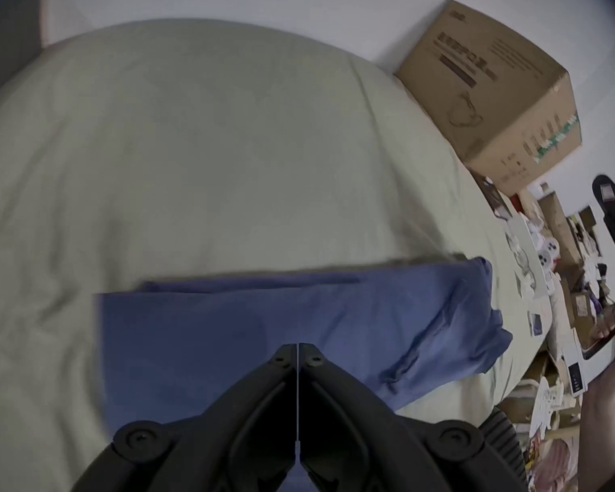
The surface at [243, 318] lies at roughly 16 centimeters from the camera.
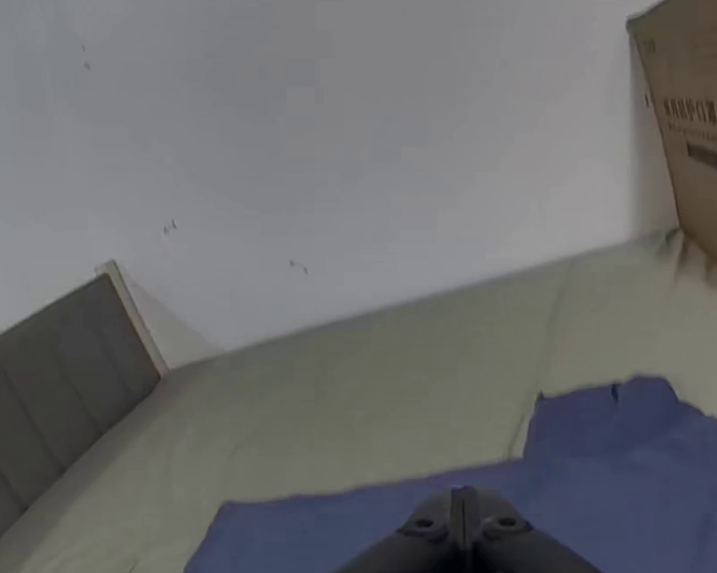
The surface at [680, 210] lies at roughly 96 centimeters from the camera.
